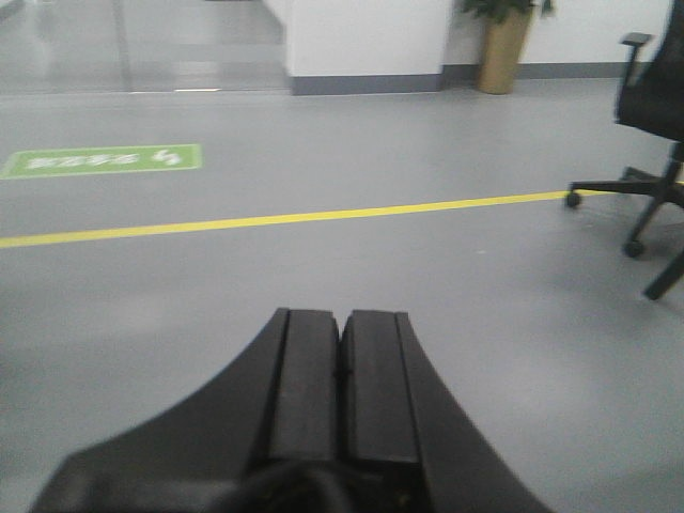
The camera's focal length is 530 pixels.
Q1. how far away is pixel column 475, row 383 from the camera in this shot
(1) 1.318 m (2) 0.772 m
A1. (1) 1.318 m

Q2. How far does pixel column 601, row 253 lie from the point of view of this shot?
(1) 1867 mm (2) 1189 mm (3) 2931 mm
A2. (1) 1867 mm

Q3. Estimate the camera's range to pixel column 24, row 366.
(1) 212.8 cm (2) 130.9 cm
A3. (2) 130.9 cm

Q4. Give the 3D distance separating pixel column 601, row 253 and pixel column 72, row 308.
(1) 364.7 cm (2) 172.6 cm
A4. (2) 172.6 cm

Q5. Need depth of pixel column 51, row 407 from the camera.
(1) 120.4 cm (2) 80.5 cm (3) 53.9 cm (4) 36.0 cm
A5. (1) 120.4 cm

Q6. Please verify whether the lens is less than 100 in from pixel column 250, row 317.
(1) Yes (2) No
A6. (1) Yes

